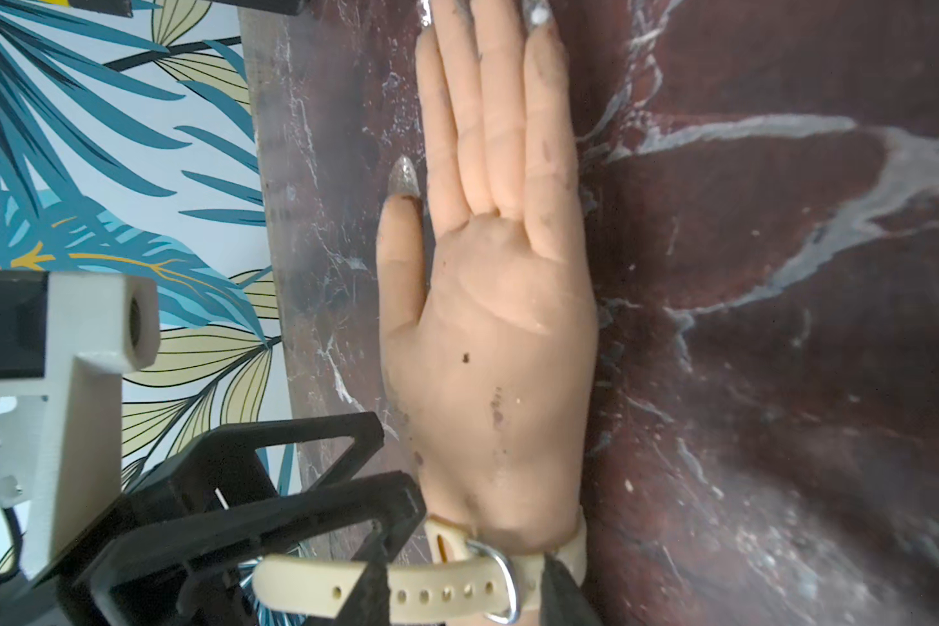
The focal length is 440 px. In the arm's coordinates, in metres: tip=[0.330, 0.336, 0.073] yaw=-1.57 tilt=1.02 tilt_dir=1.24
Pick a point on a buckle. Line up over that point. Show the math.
Buckle: at (499, 583)
Where the gripper would land: (639, 497)
Offset right in the picture: about -0.010 m
Offset up in the picture: about -0.016 m
Picture right, in the arm's axes = (cos(yaw), sin(yaw)) = (cos(-1.57), sin(-1.57)) = (0.001, -1.000)
Picture up, in the arm's axes = (-sin(yaw), cos(yaw)) = (1.000, 0.001)
Move = offset right * picture right + offset up * picture up = -0.010 * (0.001, -1.000) + (-0.016) * (1.000, 0.001) = (-0.016, 0.010) m
Goal = tip + move = (0.330, 0.336) + (-0.016, 0.010) = (0.314, 0.346) m
Distance to move = sqrt((-0.016)^2 + 0.010^2) = 0.019 m
Lined up to begin with (within 0.02 m)? 0.019 < 0.02, so yes
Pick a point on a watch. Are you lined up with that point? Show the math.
Watch: at (429, 594)
Where the gripper would land: (639, 497)
Offset right in the picture: about -0.017 m
Offset up in the picture: about -0.016 m
Picture right, in the arm's axes = (cos(yaw), sin(yaw)) = (cos(-1.57), sin(-1.57)) = (0.001, -1.000)
Picture up, in the arm's axes = (-sin(yaw), cos(yaw)) = (1.000, 0.001)
Move = offset right * picture right + offset up * picture up = -0.017 * (0.001, -1.000) + (-0.016) * (1.000, 0.001) = (-0.016, 0.017) m
Goal = tip + move = (0.330, 0.336) + (-0.016, 0.017) = (0.314, 0.353) m
Distance to move = sqrt((-0.016)^2 + 0.017^2) = 0.023 m
Lined up (within 0.02 m)? 0.023 >= 0.02, so no
